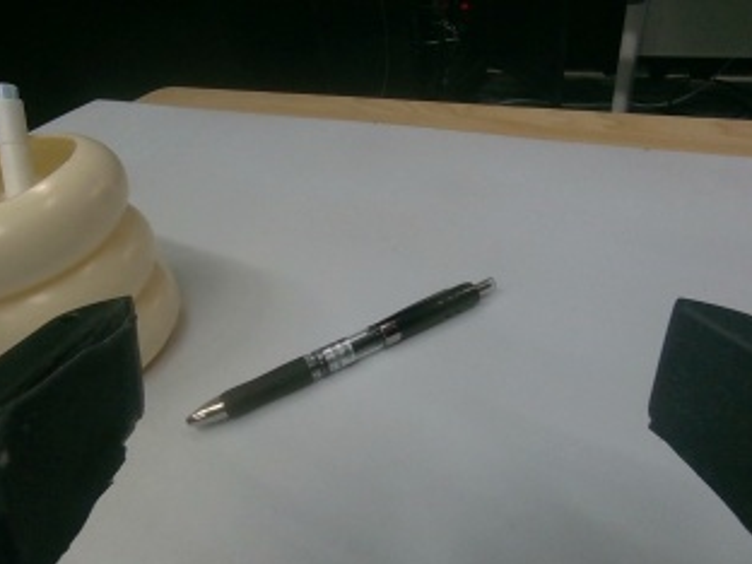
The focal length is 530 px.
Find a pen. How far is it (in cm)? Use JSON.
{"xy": [343, 350], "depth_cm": 22.8}
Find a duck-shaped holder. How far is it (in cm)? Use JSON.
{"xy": [13, 259], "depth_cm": 18.7}
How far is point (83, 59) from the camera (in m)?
0.75
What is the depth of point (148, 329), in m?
0.24
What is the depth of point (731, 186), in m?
0.28
